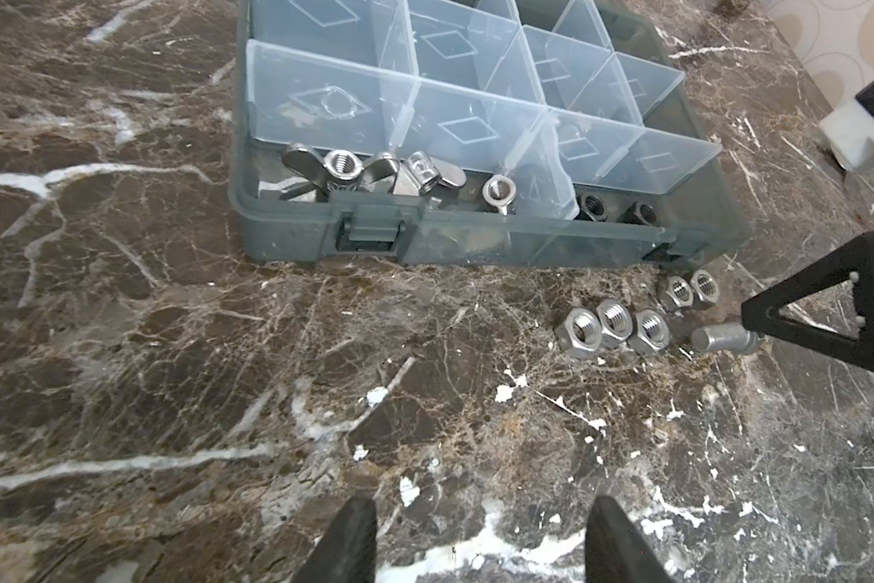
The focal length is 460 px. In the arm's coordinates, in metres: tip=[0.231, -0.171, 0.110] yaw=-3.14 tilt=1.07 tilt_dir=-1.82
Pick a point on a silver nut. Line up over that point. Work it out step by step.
Silver nut: at (580, 327)
Spot straight below the gripper: (364, 545)
Gap right in the image ≈ 0.109 m
Gap up in the image ≈ 0.103 m
Image right, in the arm's axes = (cos(yaw), sin(yaw)) = (cos(-3.14), sin(-3.14)) = (-1.000, -0.002)
Image up, in the arm's axes = (-sin(yaw), cos(yaw)) = (0.002, -1.000)
Move = gap right × image right + gap up × image up = 0.109 × (-1.000, -0.002) + 0.103 × (0.002, -1.000) = (-0.109, -0.103) m
Target = tip + move = (0.231, -0.171) + (-0.109, -0.103) = (0.122, -0.274) m
Distance to move = √((-0.109)² + (-0.103)²) = 0.150 m
Lined up before moving (within 0.02 m)? 0.150 ≥ 0.02, so no
